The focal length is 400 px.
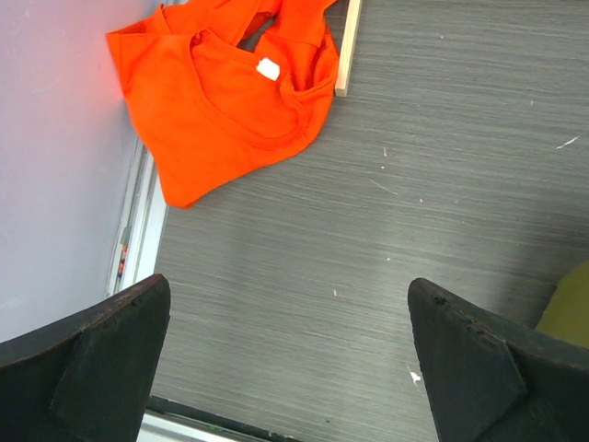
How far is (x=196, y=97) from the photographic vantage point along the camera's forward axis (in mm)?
436

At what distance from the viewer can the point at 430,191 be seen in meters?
0.436

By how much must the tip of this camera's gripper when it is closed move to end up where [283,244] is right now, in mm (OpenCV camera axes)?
(-10, 8, 312)

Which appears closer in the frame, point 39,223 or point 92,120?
point 39,223

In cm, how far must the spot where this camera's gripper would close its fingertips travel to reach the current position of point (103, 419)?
7.6

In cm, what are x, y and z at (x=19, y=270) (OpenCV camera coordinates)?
(-28.6, 5.1, 41.0)

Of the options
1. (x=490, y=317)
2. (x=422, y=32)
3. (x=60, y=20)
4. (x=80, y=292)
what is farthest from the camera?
(x=80, y=292)

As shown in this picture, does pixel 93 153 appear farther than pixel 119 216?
No

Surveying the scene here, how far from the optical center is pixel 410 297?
0.145m

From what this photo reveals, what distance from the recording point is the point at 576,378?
0.203 feet

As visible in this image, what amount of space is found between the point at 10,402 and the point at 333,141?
0.426 m

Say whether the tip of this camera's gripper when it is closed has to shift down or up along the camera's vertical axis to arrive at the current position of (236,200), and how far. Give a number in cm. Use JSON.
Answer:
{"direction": "up", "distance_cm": 4.4}

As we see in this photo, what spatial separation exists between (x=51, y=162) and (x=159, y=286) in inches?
14.64

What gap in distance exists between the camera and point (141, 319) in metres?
0.119

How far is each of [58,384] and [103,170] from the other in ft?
1.586

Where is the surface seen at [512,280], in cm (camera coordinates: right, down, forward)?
(22.7, 6.2, 41.3)

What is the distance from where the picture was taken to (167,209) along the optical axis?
0.496 meters

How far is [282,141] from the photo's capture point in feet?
1.501

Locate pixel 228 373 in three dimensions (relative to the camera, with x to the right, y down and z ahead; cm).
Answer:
(-7.7, 17.7, 46.0)

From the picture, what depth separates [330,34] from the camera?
18.33 inches

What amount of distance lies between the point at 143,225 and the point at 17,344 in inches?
17.60

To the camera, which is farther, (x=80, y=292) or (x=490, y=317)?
(x=80, y=292)

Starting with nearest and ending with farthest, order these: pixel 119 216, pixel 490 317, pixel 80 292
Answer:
pixel 490 317 → pixel 80 292 → pixel 119 216

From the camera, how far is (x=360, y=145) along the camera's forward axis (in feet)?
1.493

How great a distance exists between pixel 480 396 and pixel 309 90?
0.372m

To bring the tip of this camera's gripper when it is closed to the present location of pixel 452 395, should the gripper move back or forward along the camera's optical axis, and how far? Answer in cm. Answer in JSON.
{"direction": "back", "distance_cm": 4.2}

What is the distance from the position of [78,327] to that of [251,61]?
0.395m
